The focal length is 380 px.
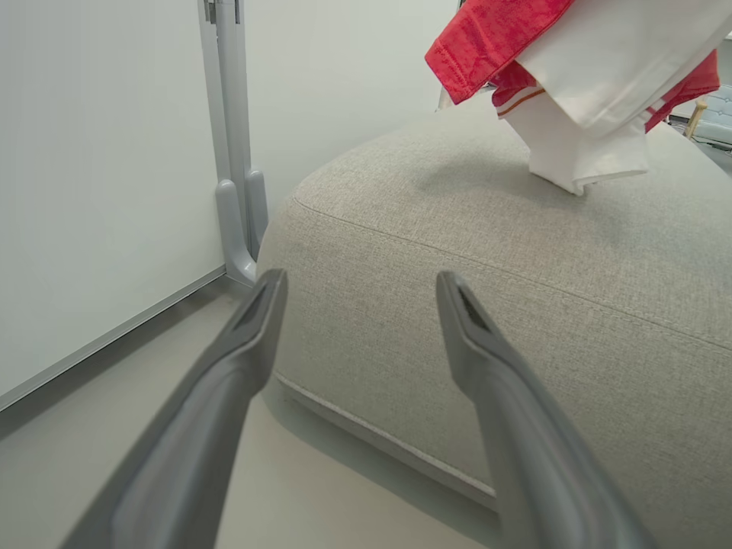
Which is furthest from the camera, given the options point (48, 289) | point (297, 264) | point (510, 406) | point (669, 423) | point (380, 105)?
point (380, 105)

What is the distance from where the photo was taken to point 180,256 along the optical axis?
0.576 metres

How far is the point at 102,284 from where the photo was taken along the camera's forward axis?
475 millimetres

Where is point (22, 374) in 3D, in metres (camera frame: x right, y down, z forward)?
(-0.413, 0.122, 0.421)

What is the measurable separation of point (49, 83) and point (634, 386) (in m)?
0.581

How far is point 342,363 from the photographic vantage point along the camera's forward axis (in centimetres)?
37.0

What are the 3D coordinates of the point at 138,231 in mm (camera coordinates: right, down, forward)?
(-313, -59, 496)

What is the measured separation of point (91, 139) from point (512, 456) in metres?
0.511

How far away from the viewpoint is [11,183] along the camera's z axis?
346 millimetres

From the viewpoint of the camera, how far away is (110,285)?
1.601ft

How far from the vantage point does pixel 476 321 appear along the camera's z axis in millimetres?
91

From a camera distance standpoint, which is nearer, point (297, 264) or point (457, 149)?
point (297, 264)

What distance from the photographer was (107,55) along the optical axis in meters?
0.382

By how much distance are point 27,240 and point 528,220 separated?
20.03 inches

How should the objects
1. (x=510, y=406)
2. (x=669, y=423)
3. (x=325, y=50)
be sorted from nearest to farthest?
(x=510, y=406)
(x=669, y=423)
(x=325, y=50)

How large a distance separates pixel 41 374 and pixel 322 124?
65.0cm

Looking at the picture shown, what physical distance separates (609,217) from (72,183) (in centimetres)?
55.3

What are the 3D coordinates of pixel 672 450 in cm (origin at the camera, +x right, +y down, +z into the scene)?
(21.5, 12.3, 26.3)

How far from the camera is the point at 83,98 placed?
0.378 meters

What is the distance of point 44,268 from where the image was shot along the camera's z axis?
1.323 ft

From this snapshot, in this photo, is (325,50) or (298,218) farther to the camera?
(325,50)

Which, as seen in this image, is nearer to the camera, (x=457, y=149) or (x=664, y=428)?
(x=664, y=428)

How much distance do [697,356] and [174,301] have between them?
2.096 ft
